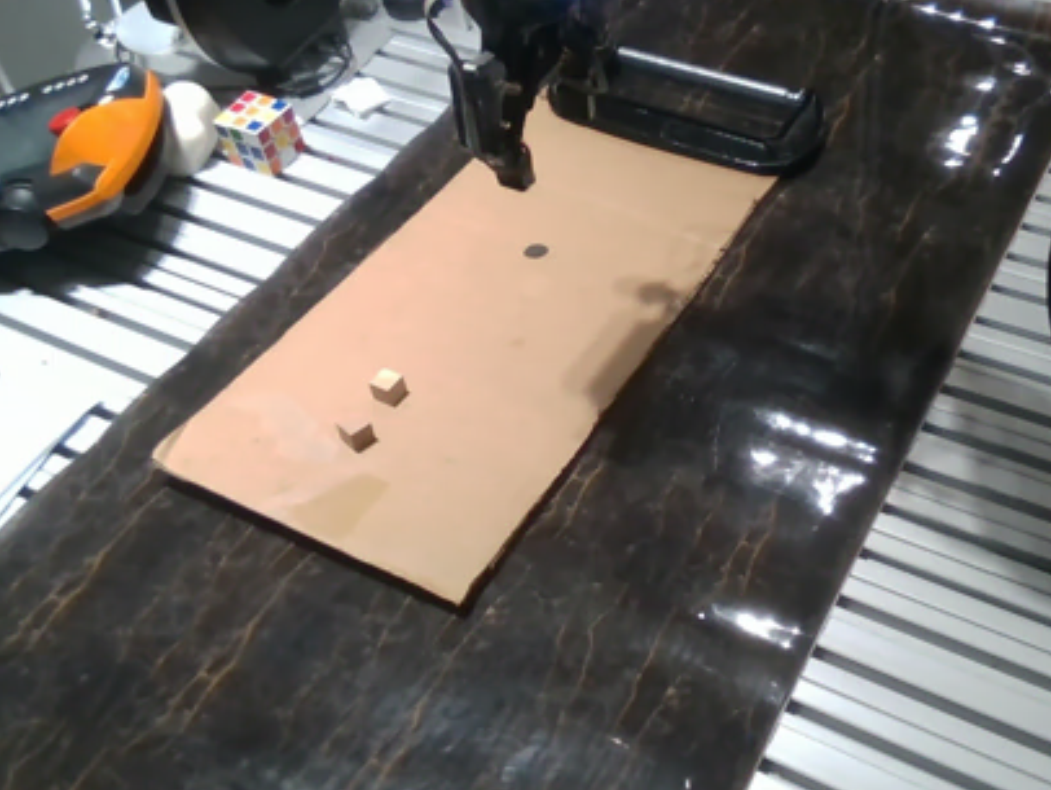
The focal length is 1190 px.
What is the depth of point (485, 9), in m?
0.72
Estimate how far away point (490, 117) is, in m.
0.74
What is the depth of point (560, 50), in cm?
79.5
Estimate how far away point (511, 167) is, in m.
0.79
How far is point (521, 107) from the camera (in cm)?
76.4
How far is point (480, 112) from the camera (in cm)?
74.0
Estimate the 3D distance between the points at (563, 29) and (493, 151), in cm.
9.4
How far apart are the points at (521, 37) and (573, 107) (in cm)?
11.6
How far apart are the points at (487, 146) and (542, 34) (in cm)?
8.3
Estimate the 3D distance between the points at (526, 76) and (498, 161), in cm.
6.2
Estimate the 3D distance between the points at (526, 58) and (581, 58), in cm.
6.1
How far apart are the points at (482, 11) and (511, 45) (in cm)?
2.7
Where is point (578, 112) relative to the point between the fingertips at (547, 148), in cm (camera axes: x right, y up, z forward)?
2.0, 3.1, 2.3
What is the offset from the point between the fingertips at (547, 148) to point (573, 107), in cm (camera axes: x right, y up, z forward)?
1.6, 3.4, 2.1
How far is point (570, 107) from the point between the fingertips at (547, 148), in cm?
4.4
